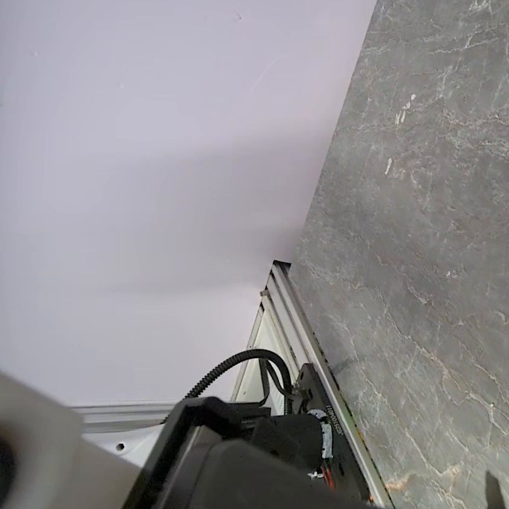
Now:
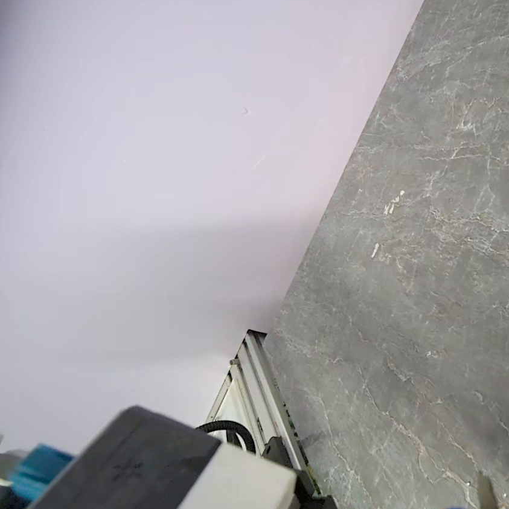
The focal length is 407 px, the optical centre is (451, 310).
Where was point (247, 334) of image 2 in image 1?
[273, 265]
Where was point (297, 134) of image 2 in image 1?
[297, 40]
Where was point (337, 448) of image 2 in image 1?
[364, 372]
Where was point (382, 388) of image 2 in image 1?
[403, 312]
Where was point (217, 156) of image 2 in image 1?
[215, 73]
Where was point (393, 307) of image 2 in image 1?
[410, 226]
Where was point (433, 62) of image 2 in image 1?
out of view
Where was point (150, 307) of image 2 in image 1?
[175, 242]
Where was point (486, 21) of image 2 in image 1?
out of view
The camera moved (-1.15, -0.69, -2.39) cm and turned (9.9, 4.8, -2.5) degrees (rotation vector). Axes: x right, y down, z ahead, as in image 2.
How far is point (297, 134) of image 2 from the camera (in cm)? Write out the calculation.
Same point in image 1: (297, 40)
Lens distortion: small, but non-square pixels can throw off triangulation
Depth ≈ 55.9 cm
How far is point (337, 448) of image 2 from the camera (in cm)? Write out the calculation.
Same point in image 1: (364, 372)
Lens distortion: small, but non-square pixels can throw off triangulation
Depth ≈ 42.9 cm
